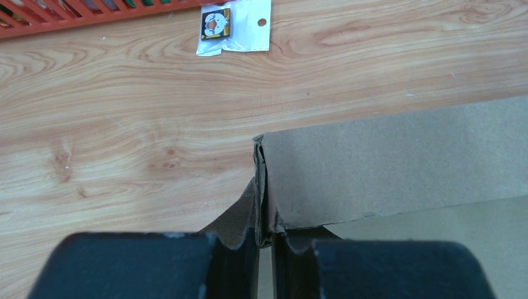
- How far sideways must you move the gripper to be aligned with the small packet at (235, 26)?
1: 1.1 in to the right
2: 1.1 in to the left
- 2
- How far sideways must you move the gripper to be aligned with the cardboard at (431, 159)?
1: 1.9 in to the right
2: 1.9 in to the left
- 1
- Given the gripper's current pointing direction, how far ahead of the fingertips is the small packet at (235, 26)?
1: 6.0 in
2: 12.7 in
3: 26.9 in
- 1
